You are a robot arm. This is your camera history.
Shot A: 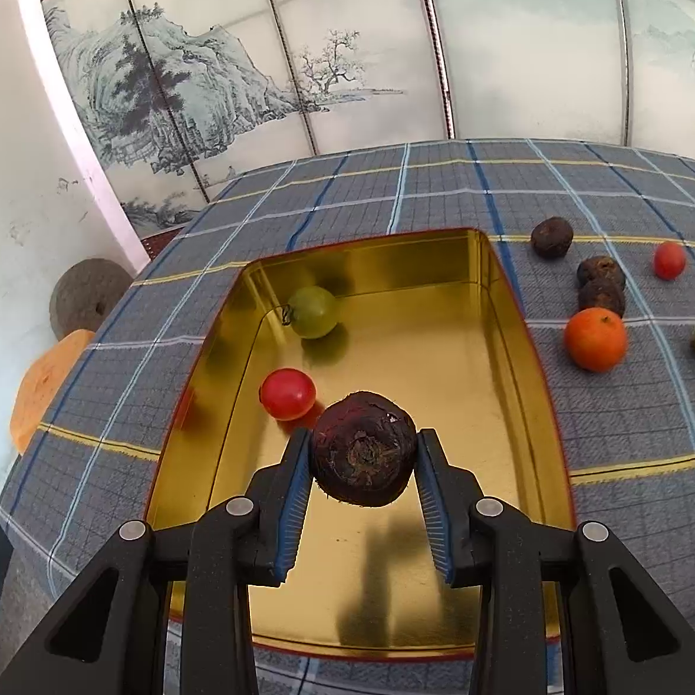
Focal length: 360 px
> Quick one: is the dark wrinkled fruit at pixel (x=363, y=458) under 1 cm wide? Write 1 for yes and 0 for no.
0
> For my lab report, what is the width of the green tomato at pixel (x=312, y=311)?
About 4 cm, judging by the image.
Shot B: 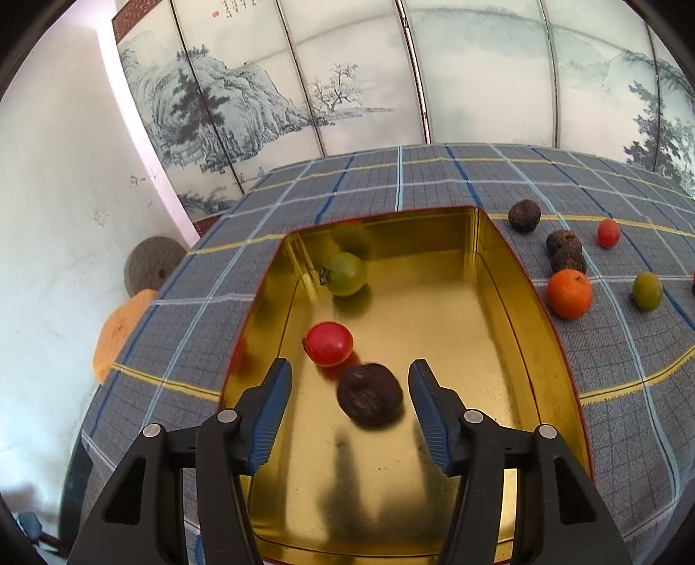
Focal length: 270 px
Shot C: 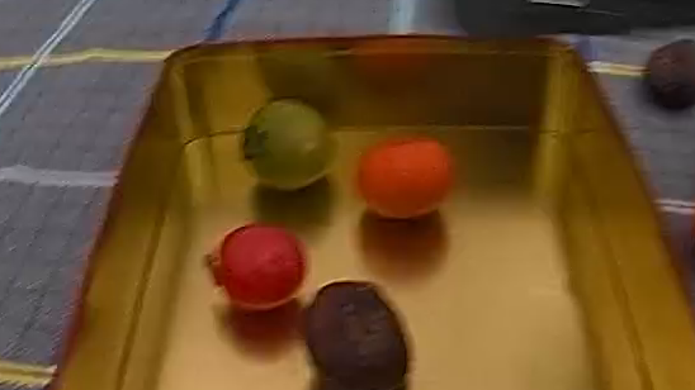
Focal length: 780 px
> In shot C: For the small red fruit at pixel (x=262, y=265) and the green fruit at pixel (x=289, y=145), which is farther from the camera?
The green fruit, it's more distant.
